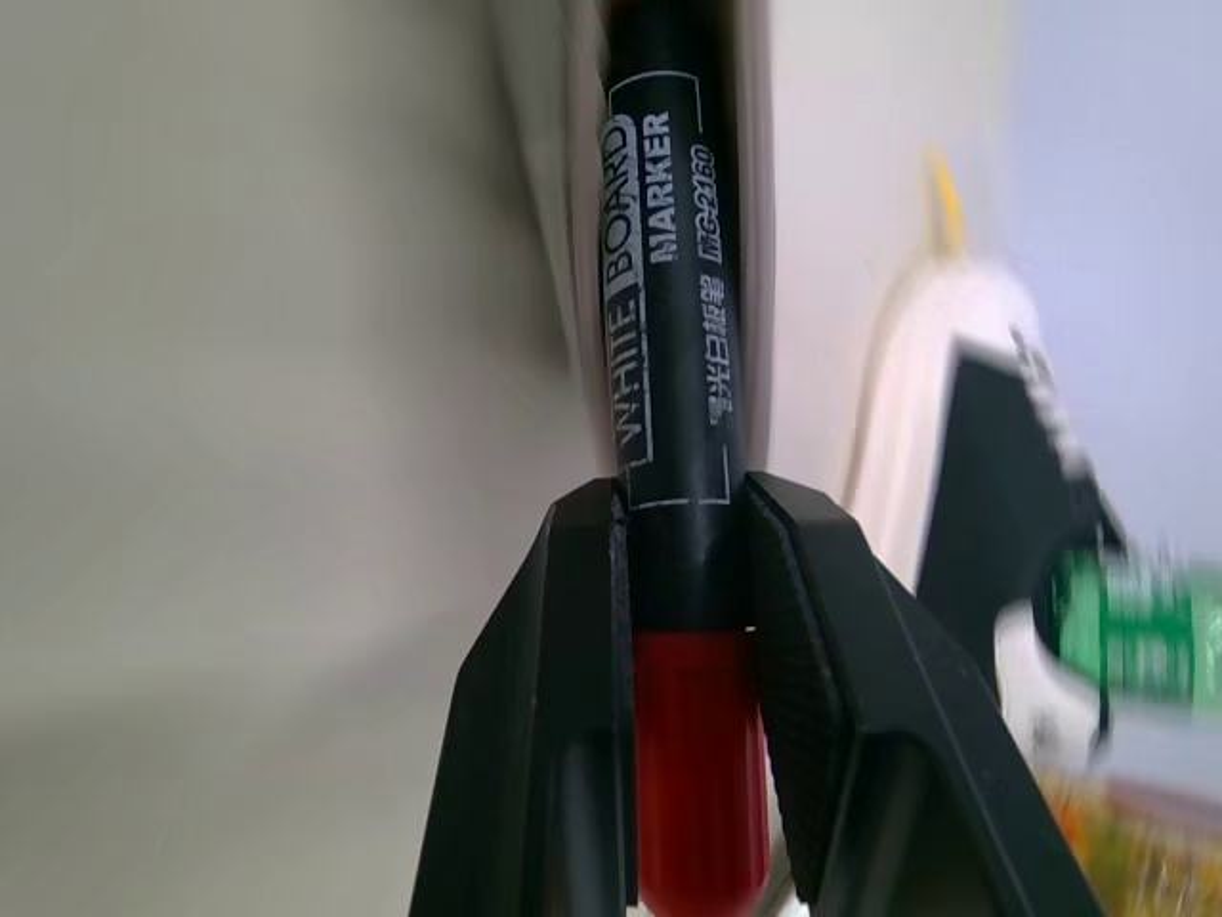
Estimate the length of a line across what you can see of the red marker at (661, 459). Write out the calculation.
Real span: about 1.5 cm
Edge pixels: (618, 462), (738, 455)
Span in the image = sqrt((738 - 618)^2 + (462 - 455)^2) = 120 px
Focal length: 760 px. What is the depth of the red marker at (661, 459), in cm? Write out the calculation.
Depth = focal length * real span / span in the image = 760 * 1.5 / 120 = 9.5 cm
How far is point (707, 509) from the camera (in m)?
0.089
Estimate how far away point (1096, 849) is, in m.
0.391
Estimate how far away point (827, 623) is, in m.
0.065
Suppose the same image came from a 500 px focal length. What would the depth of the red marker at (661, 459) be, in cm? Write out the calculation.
Depth = focal length * real span / span in the image = 500 * 1.5 / 120 = 6.2 cm
